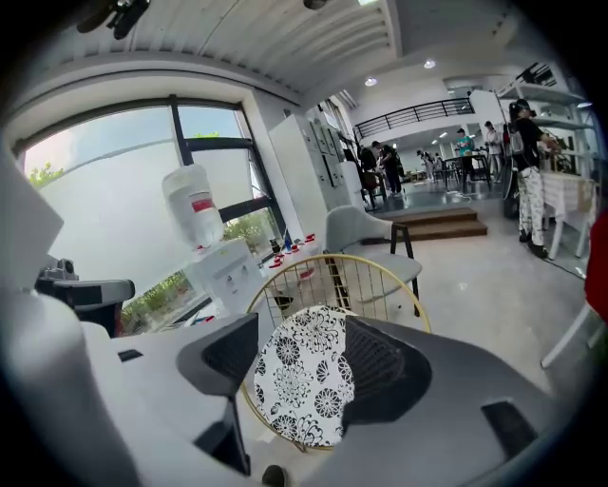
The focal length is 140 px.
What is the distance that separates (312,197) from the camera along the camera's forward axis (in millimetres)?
1522

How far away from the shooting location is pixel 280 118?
5.375 ft

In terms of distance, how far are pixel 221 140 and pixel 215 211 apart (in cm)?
116.6

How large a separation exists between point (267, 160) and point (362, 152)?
188.6 centimetres

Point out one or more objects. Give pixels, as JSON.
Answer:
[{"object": "cushion", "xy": [299, 375]}]

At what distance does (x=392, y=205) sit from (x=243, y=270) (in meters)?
2.957

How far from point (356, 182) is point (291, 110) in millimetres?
1611

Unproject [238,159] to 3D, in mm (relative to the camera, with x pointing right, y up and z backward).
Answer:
(-766, 1014, -1508)

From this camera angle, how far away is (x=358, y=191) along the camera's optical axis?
2214mm

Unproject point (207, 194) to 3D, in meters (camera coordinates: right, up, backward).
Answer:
(-0.530, 0.274, -0.696)

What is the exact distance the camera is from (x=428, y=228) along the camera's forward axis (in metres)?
1.517

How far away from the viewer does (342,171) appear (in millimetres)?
1923

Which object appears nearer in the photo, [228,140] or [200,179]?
[200,179]

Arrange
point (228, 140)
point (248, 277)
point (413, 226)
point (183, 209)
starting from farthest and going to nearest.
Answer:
point (413, 226)
point (228, 140)
point (248, 277)
point (183, 209)

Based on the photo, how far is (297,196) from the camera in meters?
1.614

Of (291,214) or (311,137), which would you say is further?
(291,214)

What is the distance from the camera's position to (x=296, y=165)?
56.88 inches

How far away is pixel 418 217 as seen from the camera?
174.3 centimetres
